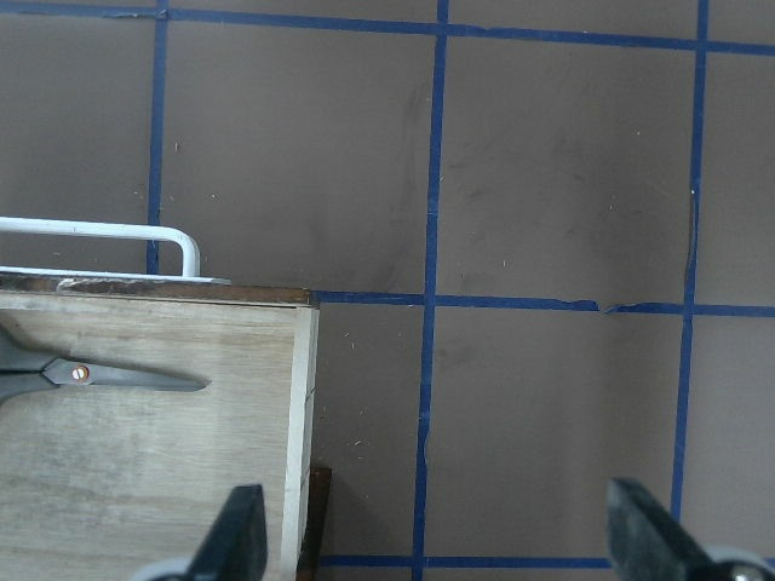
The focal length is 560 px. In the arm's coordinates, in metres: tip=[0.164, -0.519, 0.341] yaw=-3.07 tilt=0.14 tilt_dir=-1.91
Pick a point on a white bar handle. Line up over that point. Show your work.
White bar handle: at (9, 224)
Going straight down, the gripper lands at: (386, 366)
Gap right in the picture ≈ -0.234 m
Gap up in the picture ≈ 0.110 m
Picture right, in the arm's axes = (cos(yaw), sin(yaw)) = (cos(-3.07), sin(-3.07)) = (-0.997, -0.072)
Picture up, in the arm's axes = (-sin(yaw), cos(yaw)) = (0.072, -0.997)
Move = gap right × picture right + gap up × picture up = -0.234 × (-0.997, -0.072) + 0.110 × (0.072, -0.997) = (0.241, -0.093) m
New position = tip + move = (0.164, -0.519) + (0.241, -0.093) = (0.405, -0.612) m
Distance to move = √(0.241² + (-0.093)²) = 0.258 m
Lined up before the move (within 0.02 m)? 0.258 ≥ 0.02, so no
